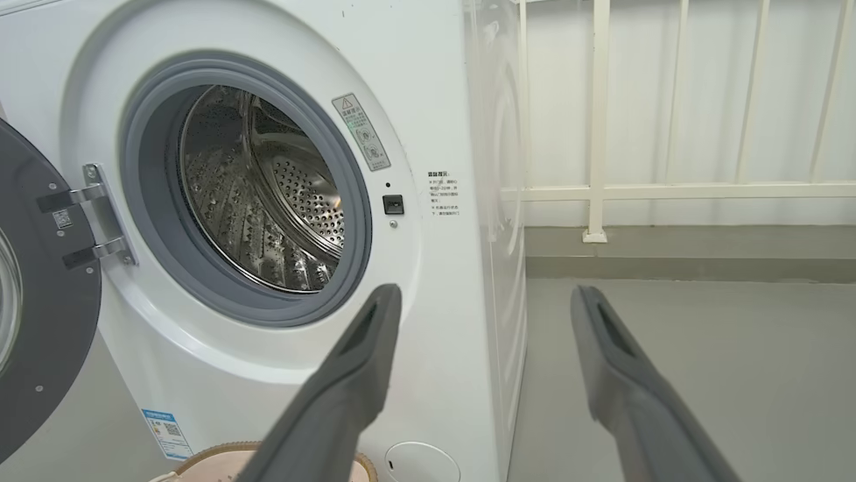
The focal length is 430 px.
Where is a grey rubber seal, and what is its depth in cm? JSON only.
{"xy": [260, 305], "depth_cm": 57.1}
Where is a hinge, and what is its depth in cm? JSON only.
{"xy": [62, 200], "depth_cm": 49.1}
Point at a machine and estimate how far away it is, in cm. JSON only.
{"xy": [249, 163], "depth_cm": 78.3}
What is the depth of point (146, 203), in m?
0.529
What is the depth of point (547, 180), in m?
1.259
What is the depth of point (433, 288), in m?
0.460
